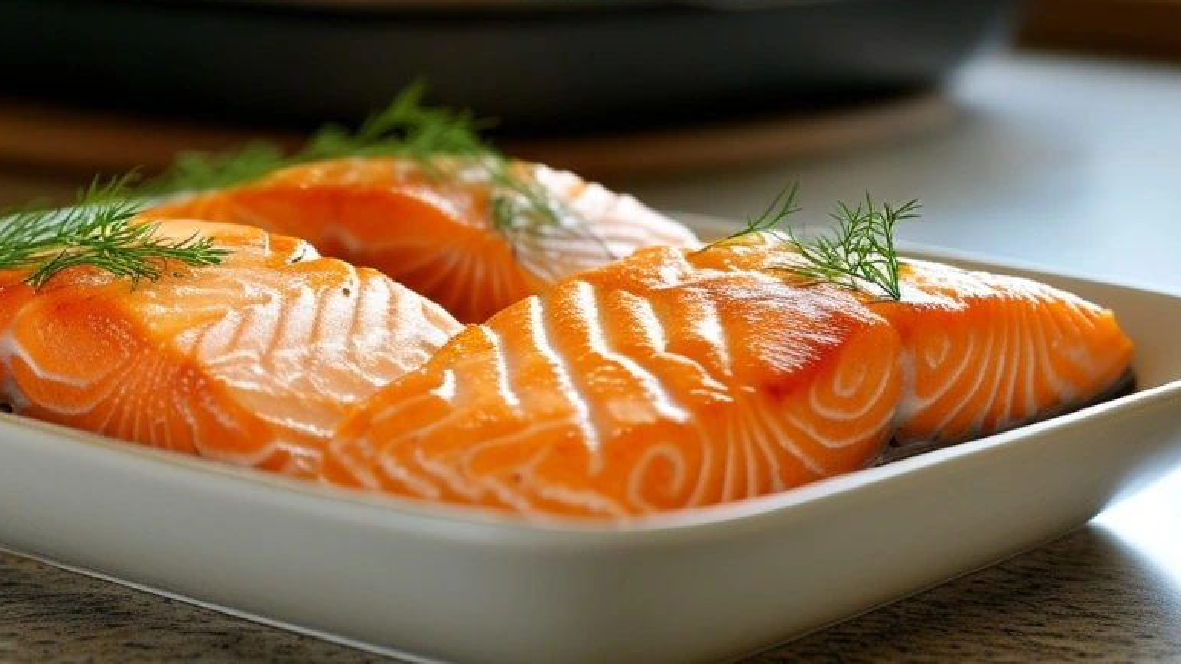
For my depth test, please say which of the metal baking tray and the raw salmon piece at column 141, row 348 is the farther object.
(A) the raw salmon piece
(B) the metal baking tray

(B) the metal baking tray

Okay, the salmon fillet at column 718, row 386 versus the round wooden board at column 158, row 138: which one's closer to the camera?
(A) the round wooden board
(B) the salmon fillet

(B) the salmon fillet

If I'm looking through this camera, how far away is the point at column 337, row 95?
(A) 787 mm
(B) 404 mm

(A) 787 mm

For this image, is the camera closer to the point at column 354, row 213 or not, when compared with the point at column 956, row 502?
(A) No
(B) Yes

(A) No

What's the depth to the point at column 294, row 109?
(A) 797 mm
(B) 1670 mm
(C) 3496 mm
(D) 7321 mm

(A) 797 mm

Distance of the metal baking tray at column 485, row 55 relative to the salmon fillet at column 718, row 386?
(A) 143 mm
(B) 32 mm
(C) 303 mm
(D) 68 mm

(C) 303 mm

How far is the raw salmon piece at column 141, row 348 from the point at column 337, row 95?
(A) 292 mm
(B) 129 mm
(C) 194 mm

(A) 292 mm

